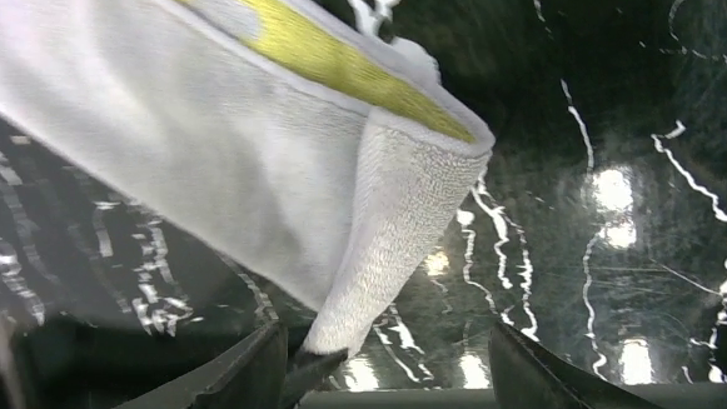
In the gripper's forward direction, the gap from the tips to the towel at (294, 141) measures 4.1 in.
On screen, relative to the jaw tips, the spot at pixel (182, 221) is higher.
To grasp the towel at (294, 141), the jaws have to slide left.
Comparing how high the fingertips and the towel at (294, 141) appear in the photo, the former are lower.
